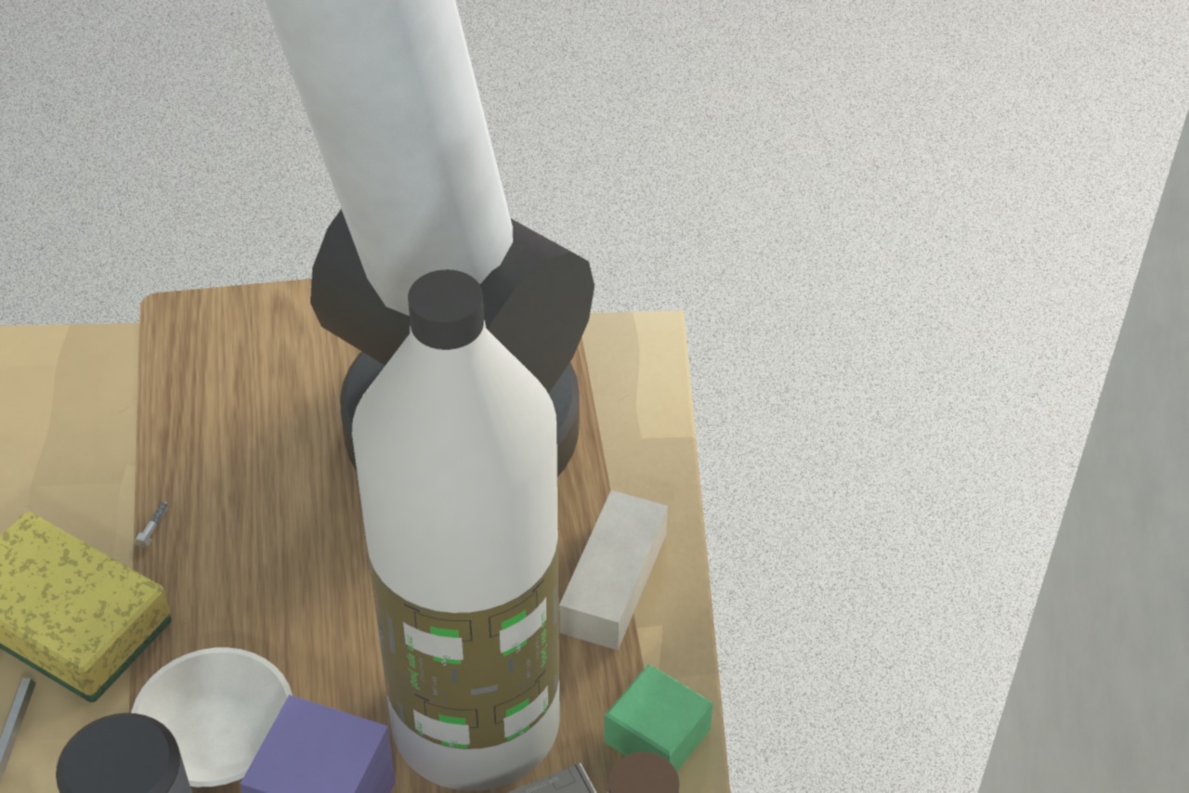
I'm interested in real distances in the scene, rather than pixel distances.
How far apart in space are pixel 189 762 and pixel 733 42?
1739mm

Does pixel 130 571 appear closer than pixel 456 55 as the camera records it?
No

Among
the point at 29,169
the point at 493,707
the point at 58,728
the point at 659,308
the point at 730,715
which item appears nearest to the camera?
the point at 493,707

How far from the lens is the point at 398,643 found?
2.905 ft

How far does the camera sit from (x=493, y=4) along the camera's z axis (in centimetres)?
258.0

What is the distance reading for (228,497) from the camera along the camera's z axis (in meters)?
1.088

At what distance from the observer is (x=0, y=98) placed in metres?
2.438

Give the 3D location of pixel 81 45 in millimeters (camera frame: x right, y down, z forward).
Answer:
(-679, -464, 2512)

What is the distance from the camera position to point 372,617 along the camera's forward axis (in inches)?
40.67

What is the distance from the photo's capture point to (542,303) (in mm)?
1003

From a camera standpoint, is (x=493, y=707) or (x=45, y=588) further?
(x=45, y=588)

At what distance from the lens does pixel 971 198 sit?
91.55 inches

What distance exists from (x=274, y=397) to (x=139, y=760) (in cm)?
35.6

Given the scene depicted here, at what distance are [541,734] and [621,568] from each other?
112mm

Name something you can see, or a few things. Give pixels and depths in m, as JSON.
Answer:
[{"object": "bottle", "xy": [463, 543], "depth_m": 0.810}, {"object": "bolt", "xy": [151, 526], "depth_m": 1.066}]

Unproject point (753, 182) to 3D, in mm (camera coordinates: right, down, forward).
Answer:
(196, -264, 2342)

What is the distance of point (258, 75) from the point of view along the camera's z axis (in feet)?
8.114

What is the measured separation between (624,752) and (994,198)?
4.905 ft
